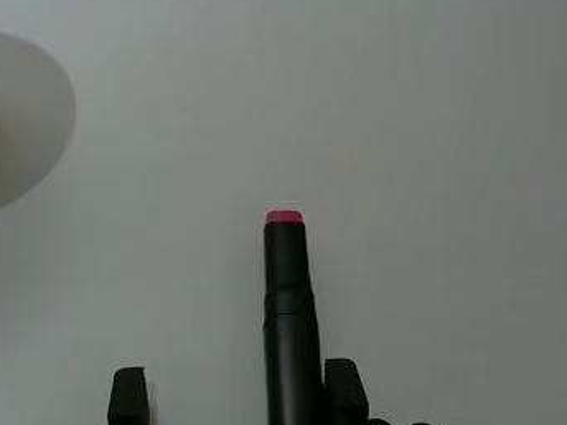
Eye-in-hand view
Give me the range from the camera to the point at 384,63. -> 279 mm
between the point at 121,361 and the point at 437,119 which is further from camera -> the point at 437,119
Which has the larger distance to the camera, the point at 132,312 or the point at 93,5? -> the point at 93,5
